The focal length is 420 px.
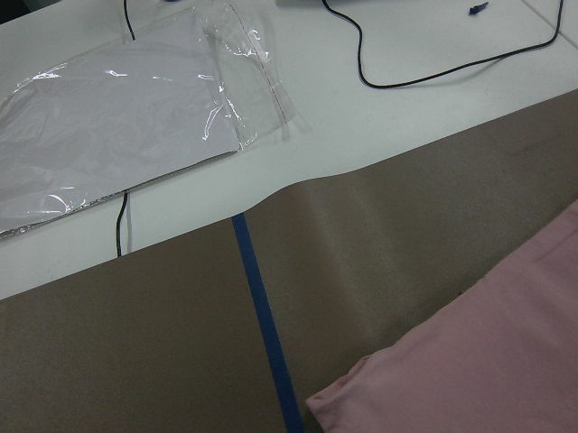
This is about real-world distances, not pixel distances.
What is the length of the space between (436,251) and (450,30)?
38.5 cm

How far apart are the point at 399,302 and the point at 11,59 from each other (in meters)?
0.775

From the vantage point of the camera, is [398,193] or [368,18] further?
[368,18]

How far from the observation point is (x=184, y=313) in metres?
0.291

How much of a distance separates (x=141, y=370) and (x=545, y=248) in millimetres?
271

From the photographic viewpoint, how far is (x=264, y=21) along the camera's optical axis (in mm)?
626

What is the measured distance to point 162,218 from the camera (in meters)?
0.473

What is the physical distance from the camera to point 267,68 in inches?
22.38

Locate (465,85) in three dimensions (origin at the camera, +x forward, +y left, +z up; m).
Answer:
(0.484, -0.203, 0.155)

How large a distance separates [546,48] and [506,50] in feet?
0.144

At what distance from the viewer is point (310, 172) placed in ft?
1.520

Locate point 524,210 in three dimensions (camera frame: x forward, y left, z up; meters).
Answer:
(0.279, -0.156, 0.006)

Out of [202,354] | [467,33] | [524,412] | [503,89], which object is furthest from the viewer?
[467,33]

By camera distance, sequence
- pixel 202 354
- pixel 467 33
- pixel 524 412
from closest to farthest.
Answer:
pixel 524 412 → pixel 202 354 → pixel 467 33

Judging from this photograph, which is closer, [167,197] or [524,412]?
[524,412]

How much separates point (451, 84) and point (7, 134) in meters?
0.603

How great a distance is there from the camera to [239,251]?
307 mm

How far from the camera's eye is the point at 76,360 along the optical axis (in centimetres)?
29.0

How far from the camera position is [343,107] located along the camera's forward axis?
1.654 ft

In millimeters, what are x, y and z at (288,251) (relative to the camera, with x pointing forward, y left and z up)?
(299, 1, -23)

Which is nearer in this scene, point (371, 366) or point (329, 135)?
point (371, 366)

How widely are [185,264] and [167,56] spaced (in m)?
0.422

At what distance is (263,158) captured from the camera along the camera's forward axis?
48.9 centimetres
